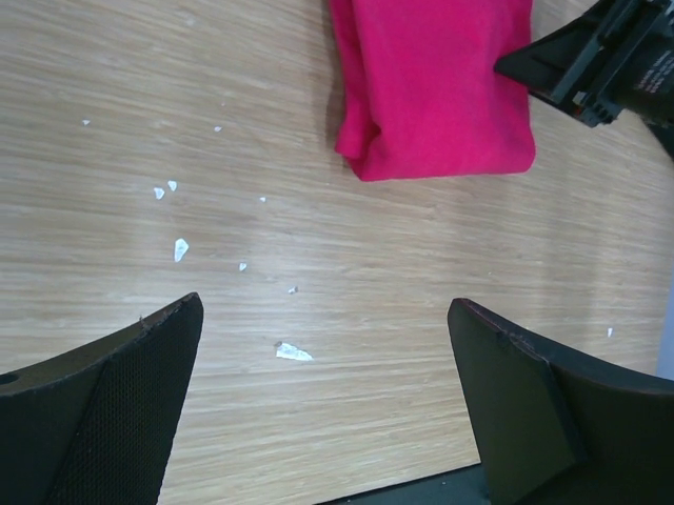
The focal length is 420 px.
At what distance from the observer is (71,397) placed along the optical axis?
0.239ft

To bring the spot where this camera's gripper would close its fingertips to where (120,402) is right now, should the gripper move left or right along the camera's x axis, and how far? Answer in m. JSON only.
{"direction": "left", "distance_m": 0.045}

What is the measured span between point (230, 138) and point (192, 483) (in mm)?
263

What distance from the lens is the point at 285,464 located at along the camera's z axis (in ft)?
1.157

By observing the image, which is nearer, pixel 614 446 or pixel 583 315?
pixel 614 446

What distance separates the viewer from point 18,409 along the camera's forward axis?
0.061 meters

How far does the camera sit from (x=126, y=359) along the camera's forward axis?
93mm

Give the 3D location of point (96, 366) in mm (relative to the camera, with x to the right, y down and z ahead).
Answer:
(-49, 23, 84)

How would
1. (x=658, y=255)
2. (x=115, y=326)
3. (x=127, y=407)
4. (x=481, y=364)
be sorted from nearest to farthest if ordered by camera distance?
(x=127, y=407), (x=481, y=364), (x=115, y=326), (x=658, y=255)

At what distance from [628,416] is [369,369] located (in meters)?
0.334

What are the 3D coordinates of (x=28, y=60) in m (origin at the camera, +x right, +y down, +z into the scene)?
(-0.180, -0.114, 0.239)

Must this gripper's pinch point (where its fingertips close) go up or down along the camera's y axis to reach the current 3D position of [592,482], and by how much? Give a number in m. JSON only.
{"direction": "down", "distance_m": 0.022}

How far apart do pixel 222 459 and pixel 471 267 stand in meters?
0.296

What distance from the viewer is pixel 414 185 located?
38.7 centimetres

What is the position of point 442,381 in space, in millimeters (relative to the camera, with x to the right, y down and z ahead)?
(110, 133, 434)

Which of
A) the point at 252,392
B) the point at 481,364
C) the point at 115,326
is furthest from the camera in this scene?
the point at 252,392

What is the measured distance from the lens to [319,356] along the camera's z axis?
357mm

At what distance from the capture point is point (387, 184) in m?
0.372

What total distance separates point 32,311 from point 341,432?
263mm

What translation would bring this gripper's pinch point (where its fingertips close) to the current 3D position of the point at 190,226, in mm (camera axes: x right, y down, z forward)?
(-102, -38, 144)

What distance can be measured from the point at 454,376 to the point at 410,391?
0.060m

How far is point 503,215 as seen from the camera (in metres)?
0.451

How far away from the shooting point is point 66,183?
10.01 inches

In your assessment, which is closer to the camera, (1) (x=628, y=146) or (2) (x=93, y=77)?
(2) (x=93, y=77)

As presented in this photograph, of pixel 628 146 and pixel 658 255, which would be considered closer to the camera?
pixel 628 146

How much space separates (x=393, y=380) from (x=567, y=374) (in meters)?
0.337

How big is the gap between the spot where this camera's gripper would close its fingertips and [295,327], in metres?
0.201
